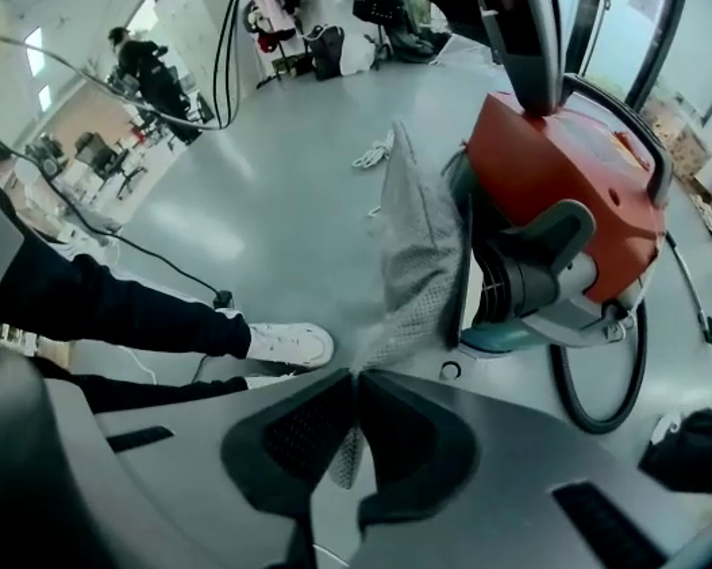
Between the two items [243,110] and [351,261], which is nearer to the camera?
[351,261]

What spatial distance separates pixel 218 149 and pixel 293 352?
1.307 metres

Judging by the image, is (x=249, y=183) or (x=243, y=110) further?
(x=243, y=110)

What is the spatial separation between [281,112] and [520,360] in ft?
5.384

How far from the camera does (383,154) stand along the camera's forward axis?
0.670 meters

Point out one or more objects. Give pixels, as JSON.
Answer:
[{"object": "red vacuum cleaner", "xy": [566, 179]}, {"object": "black hose", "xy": [641, 365]}, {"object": "grey mesh filter cloth", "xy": [415, 238]}]

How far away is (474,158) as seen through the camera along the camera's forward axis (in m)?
0.147

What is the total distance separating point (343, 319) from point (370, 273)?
14.2 cm

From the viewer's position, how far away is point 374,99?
2.865ft

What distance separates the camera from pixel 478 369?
0.445 meters

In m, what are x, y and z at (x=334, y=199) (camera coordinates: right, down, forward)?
(-0.073, -0.287, 0.650)

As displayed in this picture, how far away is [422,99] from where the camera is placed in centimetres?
82.4

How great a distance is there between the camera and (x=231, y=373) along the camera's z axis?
519mm

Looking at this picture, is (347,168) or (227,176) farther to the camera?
(227,176)

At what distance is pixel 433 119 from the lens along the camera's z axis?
0.741m

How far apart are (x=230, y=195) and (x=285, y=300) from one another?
1.937 feet

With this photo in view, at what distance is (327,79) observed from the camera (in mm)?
1105

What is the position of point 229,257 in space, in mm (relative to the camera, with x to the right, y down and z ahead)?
(-445, -89, 643)
